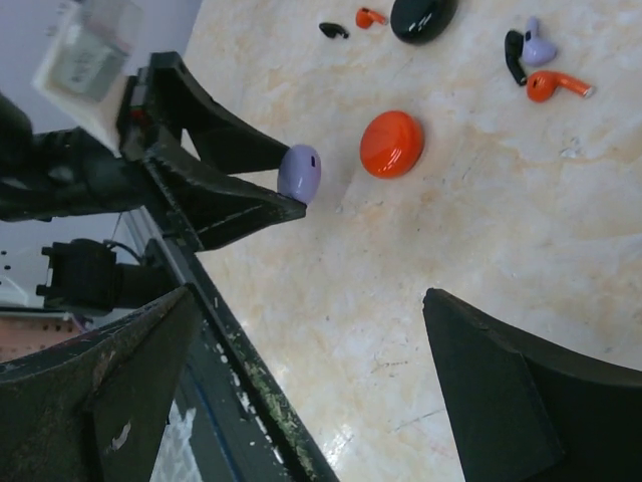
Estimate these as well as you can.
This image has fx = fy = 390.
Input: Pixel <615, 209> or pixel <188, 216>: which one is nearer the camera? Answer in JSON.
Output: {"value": "pixel <615, 209>"}
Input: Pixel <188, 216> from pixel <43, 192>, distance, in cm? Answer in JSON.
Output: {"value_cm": 9.1}
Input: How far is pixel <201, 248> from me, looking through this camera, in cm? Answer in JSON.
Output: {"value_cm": 27.7}
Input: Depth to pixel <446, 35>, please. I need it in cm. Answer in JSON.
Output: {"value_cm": 27.6}
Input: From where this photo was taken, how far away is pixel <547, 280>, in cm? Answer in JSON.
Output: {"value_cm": 20.6}
